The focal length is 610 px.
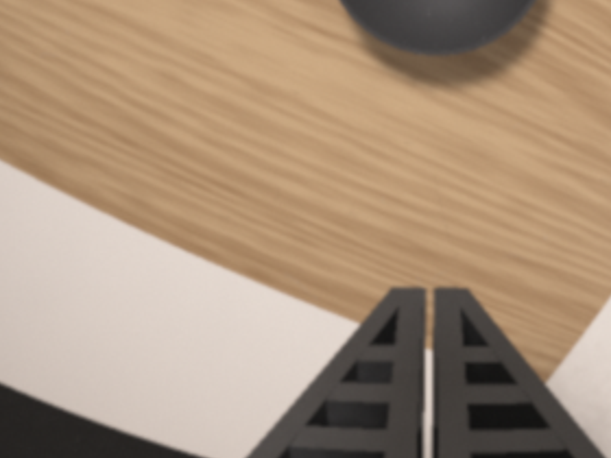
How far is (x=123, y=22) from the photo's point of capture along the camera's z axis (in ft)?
1.322

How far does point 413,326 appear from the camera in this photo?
0.290 ft

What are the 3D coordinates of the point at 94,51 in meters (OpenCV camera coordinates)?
(-0.157, -0.124, 0.418)

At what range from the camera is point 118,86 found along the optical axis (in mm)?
427

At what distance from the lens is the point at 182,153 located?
44.3cm

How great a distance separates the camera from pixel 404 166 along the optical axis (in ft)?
1.351

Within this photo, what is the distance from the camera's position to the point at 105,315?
0.544 metres

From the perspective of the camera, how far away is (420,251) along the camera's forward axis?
1.451 feet

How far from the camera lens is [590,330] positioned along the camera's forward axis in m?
0.450

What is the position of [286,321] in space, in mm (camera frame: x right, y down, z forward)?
(-16, 76, 501)

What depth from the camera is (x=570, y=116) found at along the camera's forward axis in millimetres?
369
